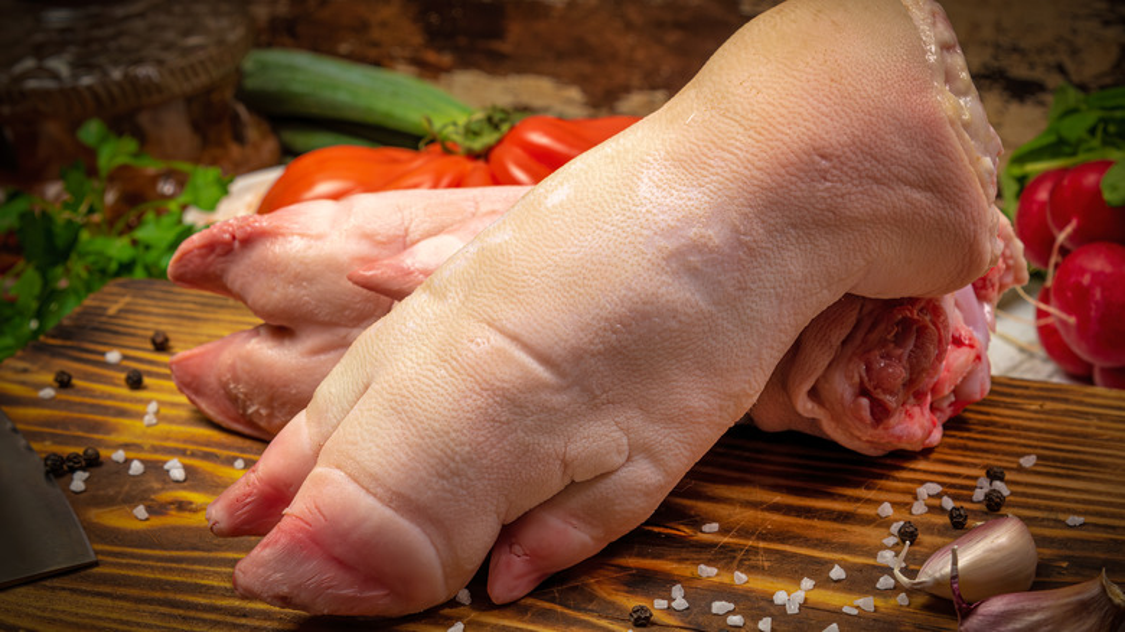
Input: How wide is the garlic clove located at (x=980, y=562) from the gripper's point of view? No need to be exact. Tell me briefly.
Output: It measures about 16 mm.
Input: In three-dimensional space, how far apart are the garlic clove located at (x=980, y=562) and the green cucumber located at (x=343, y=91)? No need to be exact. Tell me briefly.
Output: It comes to 406 mm.
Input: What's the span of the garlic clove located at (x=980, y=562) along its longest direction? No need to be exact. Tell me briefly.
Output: 31 mm or so.
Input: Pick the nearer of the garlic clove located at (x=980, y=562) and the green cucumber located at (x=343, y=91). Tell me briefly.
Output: Should be the garlic clove.
